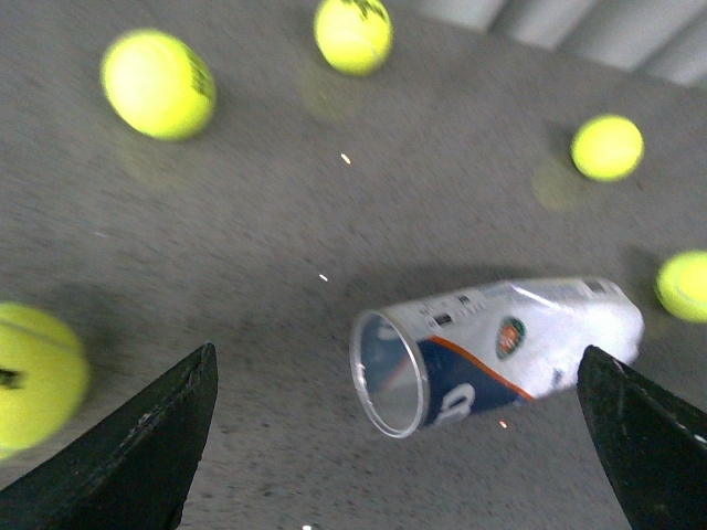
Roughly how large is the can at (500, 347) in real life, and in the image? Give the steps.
Physical size: about 21.5 cm
Endpoints: (353, 381), (641, 316)
Apparent size = sqrt((641 - 353)^2 + (381 - 316)^2) = 295 px
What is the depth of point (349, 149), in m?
0.392
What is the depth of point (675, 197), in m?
0.556
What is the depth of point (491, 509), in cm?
29.6
